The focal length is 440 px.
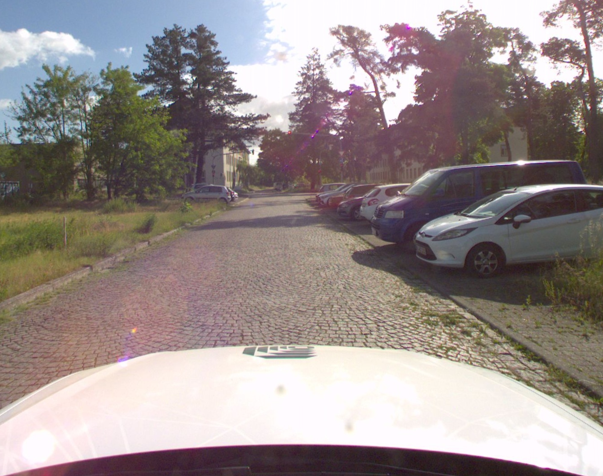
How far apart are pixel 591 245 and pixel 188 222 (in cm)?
1387

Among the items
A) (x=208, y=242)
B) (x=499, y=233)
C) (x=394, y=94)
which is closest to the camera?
(x=499, y=233)

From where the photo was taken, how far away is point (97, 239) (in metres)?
9.63

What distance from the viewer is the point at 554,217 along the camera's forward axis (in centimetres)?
761

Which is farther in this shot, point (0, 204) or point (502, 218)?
point (0, 204)

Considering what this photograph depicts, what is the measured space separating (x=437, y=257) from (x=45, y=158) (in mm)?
27834

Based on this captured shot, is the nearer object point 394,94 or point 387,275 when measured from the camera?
point 387,275

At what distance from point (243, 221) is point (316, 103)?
6077cm

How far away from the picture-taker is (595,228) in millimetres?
7646

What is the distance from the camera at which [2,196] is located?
2796cm

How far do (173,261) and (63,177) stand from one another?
86.9 ft

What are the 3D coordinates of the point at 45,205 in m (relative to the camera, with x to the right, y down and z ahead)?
(-16.74, -2.09, 27.41)

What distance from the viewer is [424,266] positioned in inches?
333

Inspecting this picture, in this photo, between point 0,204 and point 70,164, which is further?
point 70,164

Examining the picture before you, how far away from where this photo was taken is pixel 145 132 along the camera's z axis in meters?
30.8

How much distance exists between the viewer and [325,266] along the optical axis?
8275 mm

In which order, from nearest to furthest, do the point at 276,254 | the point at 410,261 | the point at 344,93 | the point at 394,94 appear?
the point at 410,261 < the point at 276,254 < the point at 394,94 < the point at 344,93

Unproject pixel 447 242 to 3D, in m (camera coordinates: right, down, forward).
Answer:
(2.44, 0.05, 7.67)

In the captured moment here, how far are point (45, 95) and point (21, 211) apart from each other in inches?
397

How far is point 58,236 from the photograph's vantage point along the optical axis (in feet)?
32.0

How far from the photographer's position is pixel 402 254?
32.3 feet

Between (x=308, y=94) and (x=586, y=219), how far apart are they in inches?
2837

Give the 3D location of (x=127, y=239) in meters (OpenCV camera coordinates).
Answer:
(-4.65, 0.04, 11.47)
